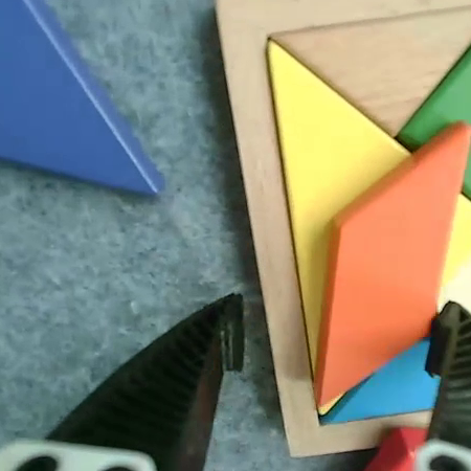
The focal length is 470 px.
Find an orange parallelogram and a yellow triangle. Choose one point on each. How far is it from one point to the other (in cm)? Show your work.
Orange parallelogram: at (389, 263), depth ≈ 10.8 cm
Yellow triangle: at (321, 147), depth ≈ 10.5 cm
Offset across the image ≈ 3.1 cm
Depth offset = 10.8 − 10.5 = 0.3 cm
Total distance = √(offset across the image² + depth offset²) = √(3.1² + 0.3²) = 3.1 cm
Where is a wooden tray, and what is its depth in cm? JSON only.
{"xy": [244, 126], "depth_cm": 10.4}
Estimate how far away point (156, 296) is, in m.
0.125
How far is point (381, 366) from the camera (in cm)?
12.0
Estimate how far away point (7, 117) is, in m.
0.101
